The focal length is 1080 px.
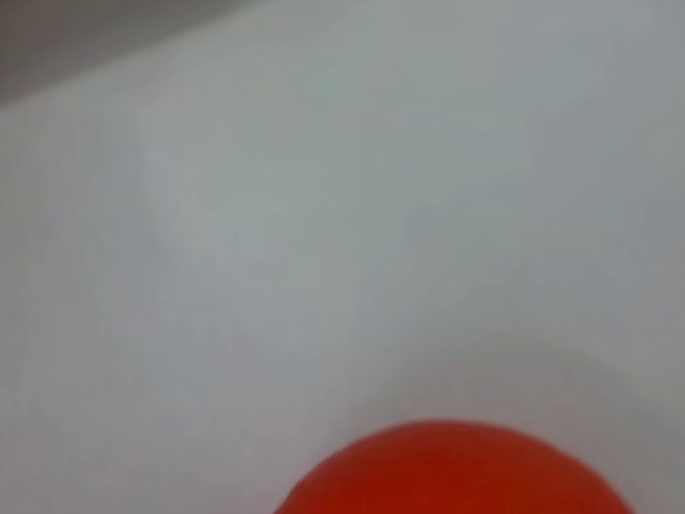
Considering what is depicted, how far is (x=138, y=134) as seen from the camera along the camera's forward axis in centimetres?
25.9

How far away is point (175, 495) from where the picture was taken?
23.9cm

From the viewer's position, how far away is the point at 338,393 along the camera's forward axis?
0.25 m

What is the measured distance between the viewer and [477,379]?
24.9 centimetres

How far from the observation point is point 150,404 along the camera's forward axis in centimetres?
24.4

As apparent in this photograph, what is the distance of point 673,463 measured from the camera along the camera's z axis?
0.812 ft

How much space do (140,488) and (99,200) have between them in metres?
0.07

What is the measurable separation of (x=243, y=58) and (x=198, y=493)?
0.10 metres

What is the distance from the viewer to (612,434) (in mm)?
248

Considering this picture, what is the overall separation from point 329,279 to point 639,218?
0.07m

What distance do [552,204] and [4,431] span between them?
13.7cm

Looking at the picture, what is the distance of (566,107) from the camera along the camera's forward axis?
0.27m

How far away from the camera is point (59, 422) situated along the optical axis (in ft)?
0.79

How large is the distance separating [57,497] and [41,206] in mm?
67

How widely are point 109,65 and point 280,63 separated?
4.3 cm

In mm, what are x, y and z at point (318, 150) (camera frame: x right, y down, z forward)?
(-6, -26, 260)

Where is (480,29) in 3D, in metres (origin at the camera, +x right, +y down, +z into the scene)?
(0.034, -0.057, 0.270)

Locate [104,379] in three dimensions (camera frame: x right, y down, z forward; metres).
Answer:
(-0.054, 0.028, 0.244)
